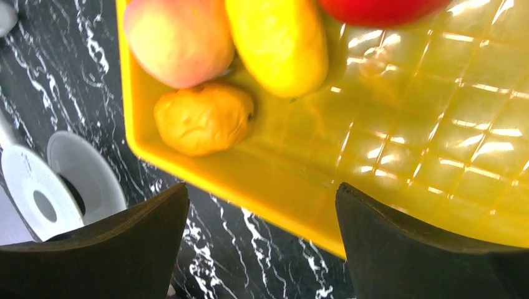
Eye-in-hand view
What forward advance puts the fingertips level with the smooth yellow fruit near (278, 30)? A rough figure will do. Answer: 7cm
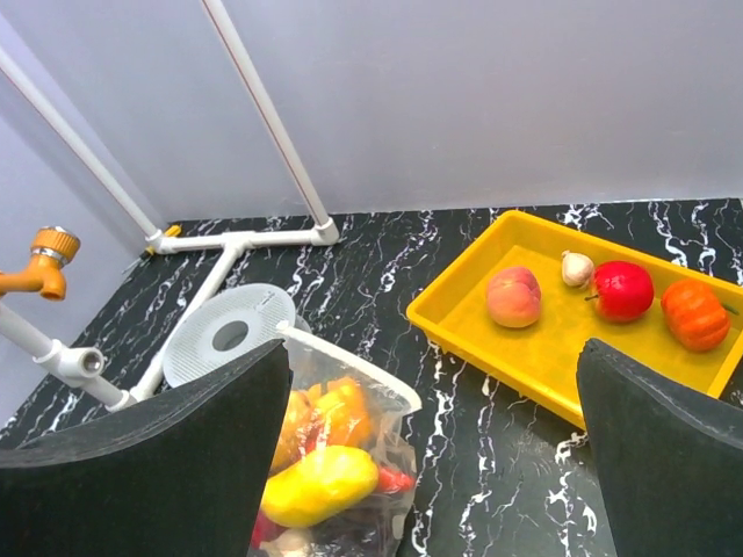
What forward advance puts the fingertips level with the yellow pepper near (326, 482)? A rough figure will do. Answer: 8cm
